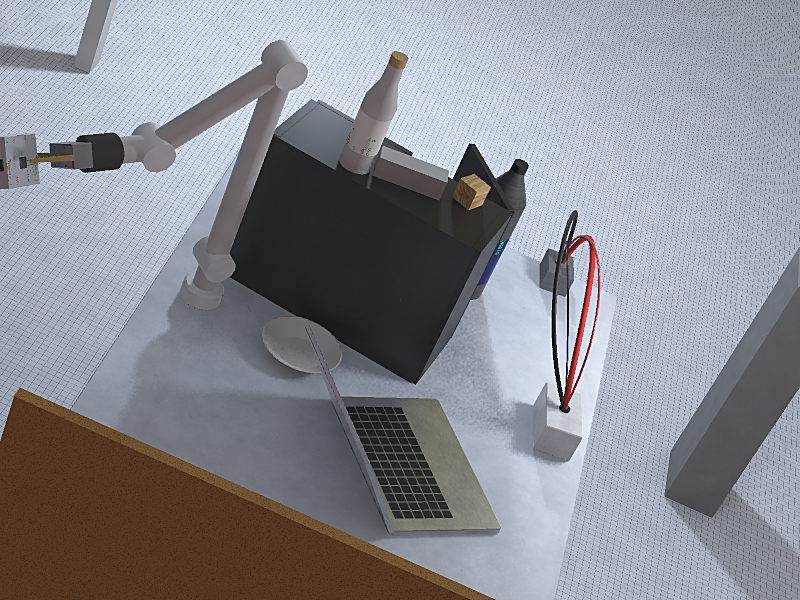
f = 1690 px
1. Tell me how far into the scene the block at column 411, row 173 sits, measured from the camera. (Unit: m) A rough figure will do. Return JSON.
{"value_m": 3.0}
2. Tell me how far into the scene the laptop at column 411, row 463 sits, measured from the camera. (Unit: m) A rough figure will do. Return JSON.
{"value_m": 2.9}
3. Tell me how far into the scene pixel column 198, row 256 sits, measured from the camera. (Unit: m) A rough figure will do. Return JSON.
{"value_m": 3.0}
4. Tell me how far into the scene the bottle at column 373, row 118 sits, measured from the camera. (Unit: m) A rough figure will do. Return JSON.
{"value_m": 2.9}
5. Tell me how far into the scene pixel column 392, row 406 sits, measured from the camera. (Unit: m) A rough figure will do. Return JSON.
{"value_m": 3.0}
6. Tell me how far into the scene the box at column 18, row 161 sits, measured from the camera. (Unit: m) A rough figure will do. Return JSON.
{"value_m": 2.6}
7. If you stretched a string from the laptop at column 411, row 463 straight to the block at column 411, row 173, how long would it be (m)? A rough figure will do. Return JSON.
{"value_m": 0.5}
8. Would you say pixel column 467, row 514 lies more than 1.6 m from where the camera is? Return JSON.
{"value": true}
